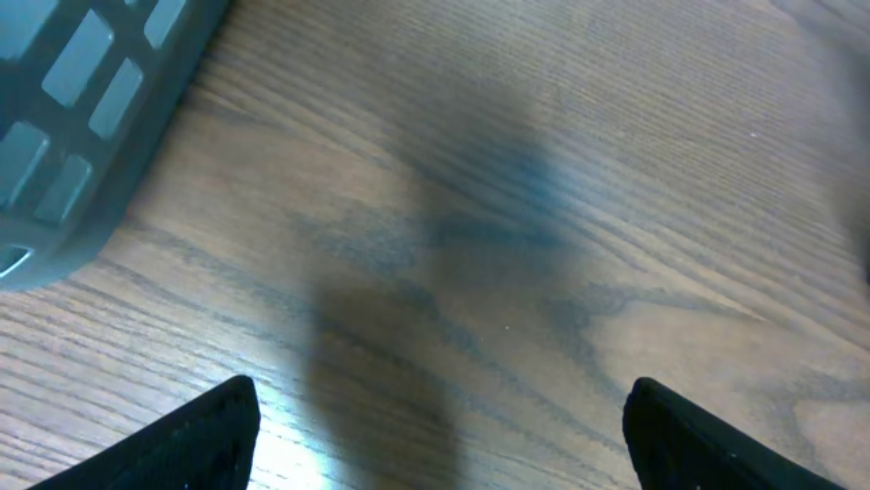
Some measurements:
Would lining up on the grey plastic basket at (98, 55) mean heading right? True or false?
False.
Please tell me the depth of the grey plastic basket at (98, 55) as seen from the camera.
0.131m.
In the wrist cam view, is the grey plastic basket at (98, 55) up or down from where the gripper points, and by how much?
Up 0.066m.
